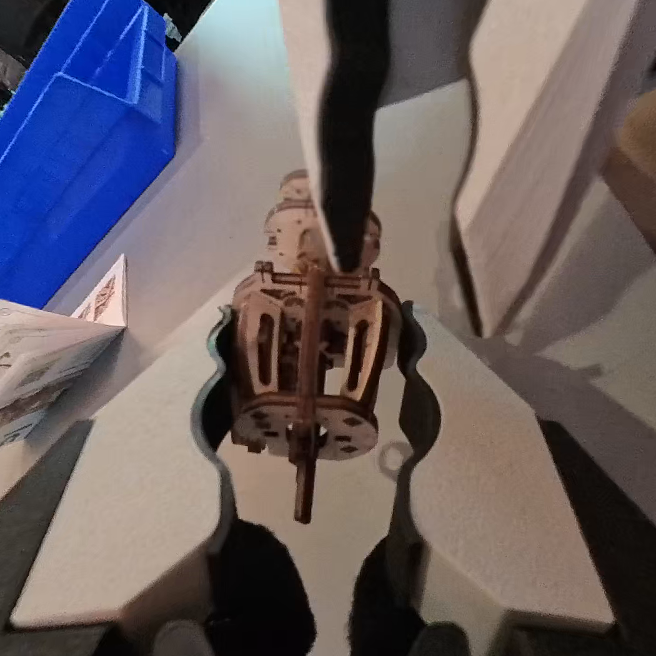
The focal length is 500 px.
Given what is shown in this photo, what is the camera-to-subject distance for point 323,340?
12.6 centimetres

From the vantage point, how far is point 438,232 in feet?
0.660

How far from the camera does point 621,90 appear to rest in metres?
0.076

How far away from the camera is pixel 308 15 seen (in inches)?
4.38

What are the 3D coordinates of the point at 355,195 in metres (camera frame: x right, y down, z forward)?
(0.007, -0.032, 0.127)

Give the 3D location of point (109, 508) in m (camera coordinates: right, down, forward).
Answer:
(-0.033, 0.027, 0.073)

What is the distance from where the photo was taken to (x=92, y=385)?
372mm

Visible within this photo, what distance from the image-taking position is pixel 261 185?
0.317 meters

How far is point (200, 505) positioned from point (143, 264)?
0.356 metres

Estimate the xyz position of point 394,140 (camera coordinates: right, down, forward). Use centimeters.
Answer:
(3.1, -8.7, 24.5)

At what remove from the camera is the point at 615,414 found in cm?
13.2

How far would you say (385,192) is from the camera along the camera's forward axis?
0.765 feet

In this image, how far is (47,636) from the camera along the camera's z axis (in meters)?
0.057
